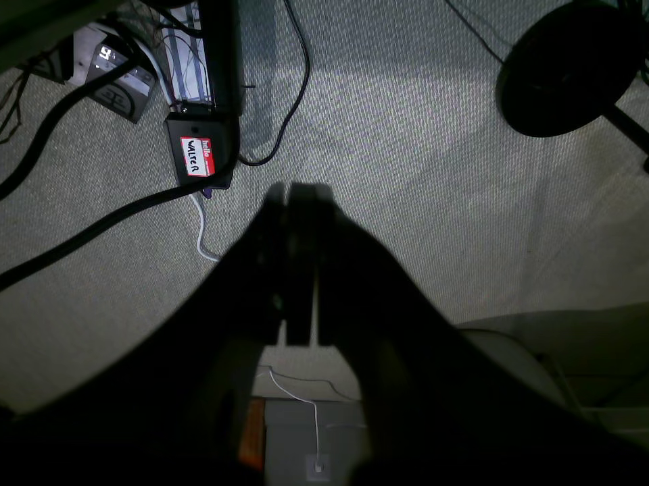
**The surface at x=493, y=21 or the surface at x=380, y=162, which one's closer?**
The surface at x=493, y=21.

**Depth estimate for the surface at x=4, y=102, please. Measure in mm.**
Approximately 588 millimeters.

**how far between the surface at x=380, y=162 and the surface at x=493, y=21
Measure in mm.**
Approximately 266 millimeters.

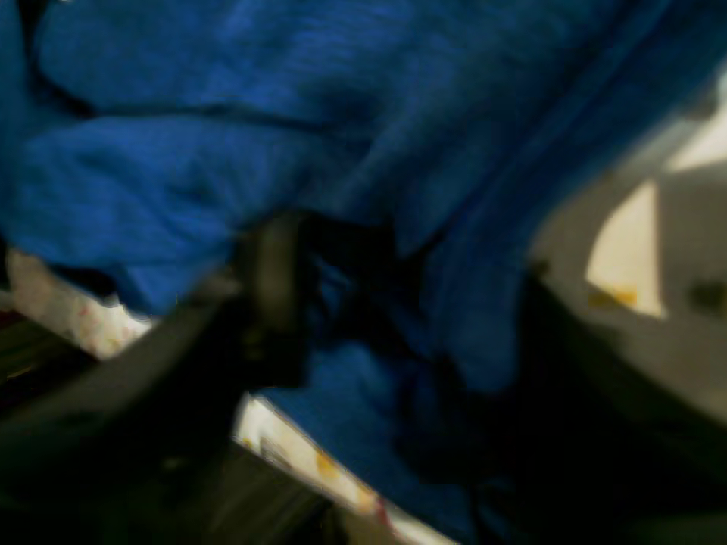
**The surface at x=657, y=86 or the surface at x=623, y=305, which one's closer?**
The surface at x=657, y=86.

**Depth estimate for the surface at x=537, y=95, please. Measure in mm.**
Approximately 72 millimeters.

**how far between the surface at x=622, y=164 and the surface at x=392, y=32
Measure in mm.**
Approximately 52 millimeters.

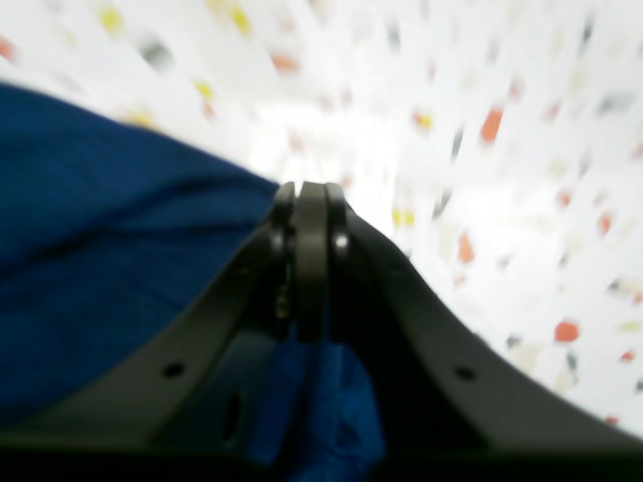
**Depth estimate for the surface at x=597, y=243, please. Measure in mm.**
Approximately 181 millimeters.

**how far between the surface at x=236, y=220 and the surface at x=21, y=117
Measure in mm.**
Approximately 101 millimeters.

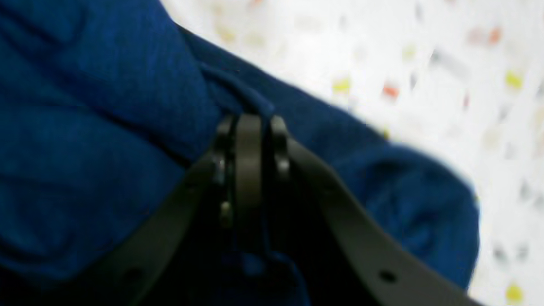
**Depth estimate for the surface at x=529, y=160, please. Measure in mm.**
Approximately 171 millimeters.

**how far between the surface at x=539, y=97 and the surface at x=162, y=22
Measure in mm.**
Approximately 198 millimeters.

